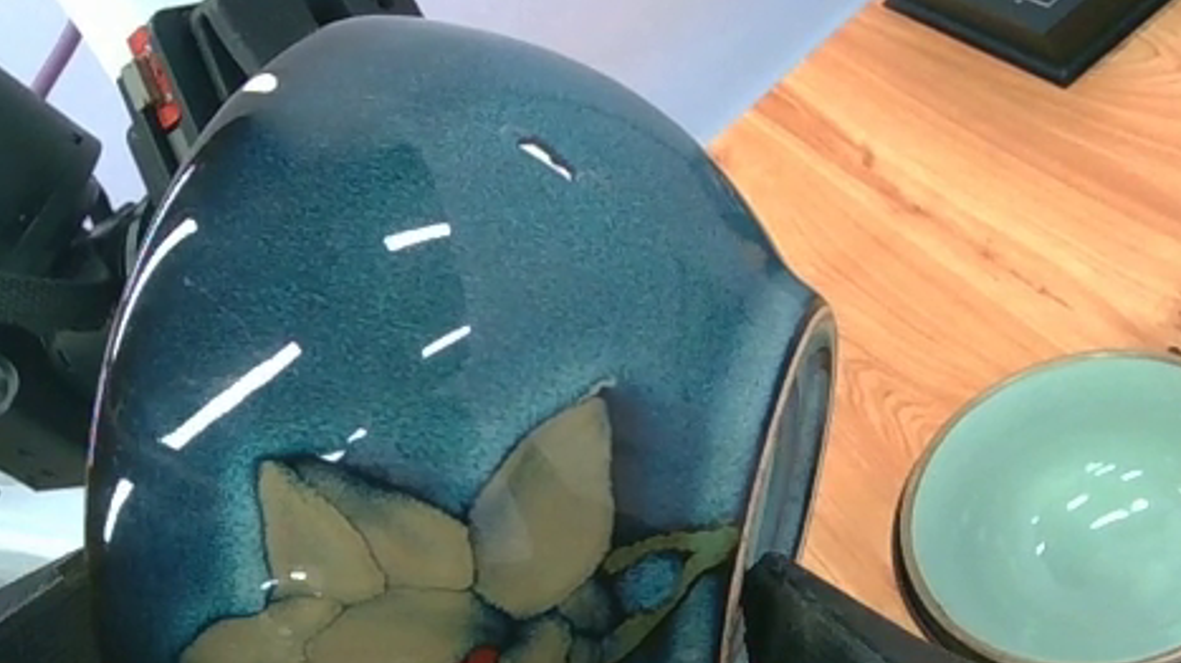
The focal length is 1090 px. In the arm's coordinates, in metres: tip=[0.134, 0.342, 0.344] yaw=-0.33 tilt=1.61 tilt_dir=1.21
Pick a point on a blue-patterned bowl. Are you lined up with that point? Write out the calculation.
Blue-patterned bowl: pixel (461, 418)
Going straight down, the gripper lands at: (427, 574)
Error right in the image ≈ 0.029 m
Error up in the image ≈ -0.009 m (as if seen from straight overhead; perspective puts the point's pixel above the landing spot)
Image right, in the arm's axes = (cos(yaw), sin(yaw)) = (cos(-0.33), sin(-0.33)) = (0.946, -0.324)
Image up, in the arm's axes = (-sin(yaw), cos(yaw)) = (0.324, 0.946)
Move = error right · image right + error up · image up = 0.029 · (0.946, -0.324) + (-0.009) · (0.324, 0.946) = (0.025, -0.018) m
Target = tip + move = (0.134, 0.342) + (0.025, -0.018) = (0.159, 0.324) m
Distance to move = √(0.025² + (-0.018)²) = 0.031 m
Lined up (within 0.02 m)? 0.031 ≥ 0.02, so no
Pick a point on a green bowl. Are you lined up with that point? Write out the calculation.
Green bowl: pixel (1108, 507)
Going straight down, the gripper lands at: (427, 574)
Error right in the image ≈ 0.081 m
Error up in the image ≈ 0.159 m
Image right, in the arm's axes = (cos(yaw), sin(yaw)) = (cos(-0.33), sin(-0.33)) = (0.946, -0.324)
Image up, in the arm's axes = (-sin(yaw), cos(yaw)) = (0.324, 0.946)
Move = error right · image right + error up · image up = 0.081 · (0.946, -0.324) + 0.159 · (0.324, 0.946) = (0.128, 0.124) m
Target = tip + move = (0.134, 0.342) + (0.128, 0.124) = (0.262, 0.466) m
Distance to move = √(0.128² + 0.124²) = 0.178 m
Lined up (within 0.02 m)? 0.178 ≥ 0.02, so no
